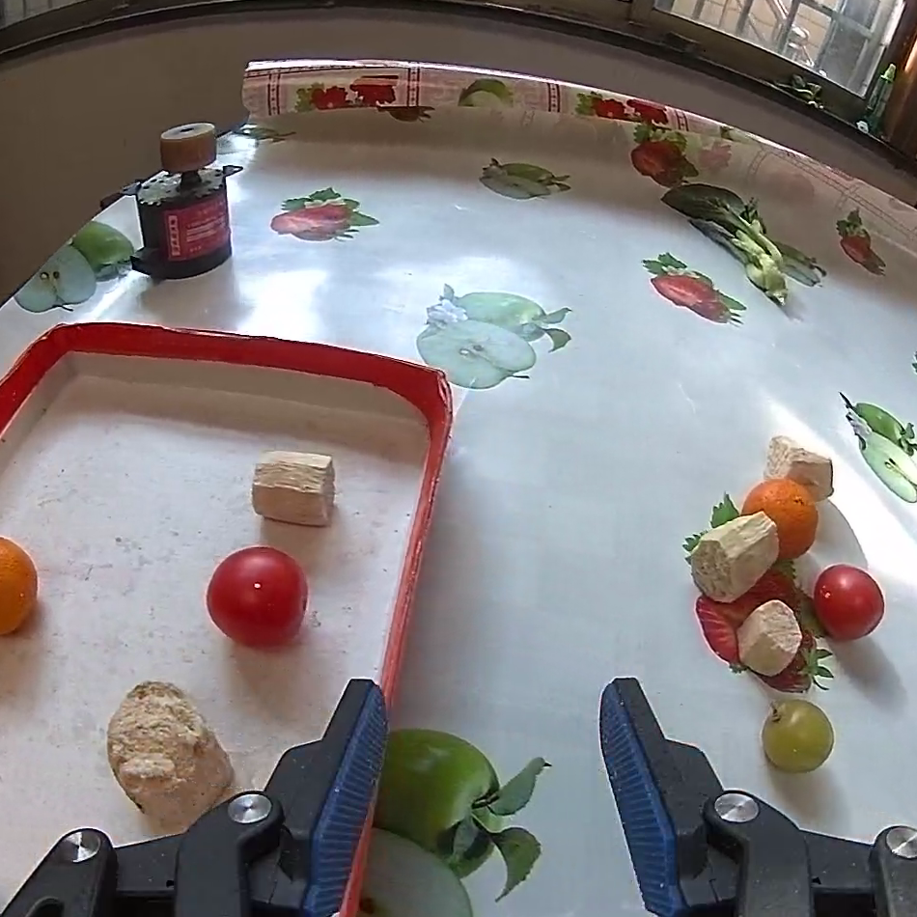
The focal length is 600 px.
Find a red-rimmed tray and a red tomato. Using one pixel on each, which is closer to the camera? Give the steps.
Red-rimmed tray: at (105, 419), depth ≈ 22.8 cm
Red tomato: at (256, 597), depth ≈ 16.7 cm
Compare the depths: 16.7 < 22.8
Answer: red tomato
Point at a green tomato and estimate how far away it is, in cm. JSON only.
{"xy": [797, 733], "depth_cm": 17.9}
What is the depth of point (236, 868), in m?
0.064
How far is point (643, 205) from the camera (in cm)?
47.5
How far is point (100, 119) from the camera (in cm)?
99.4
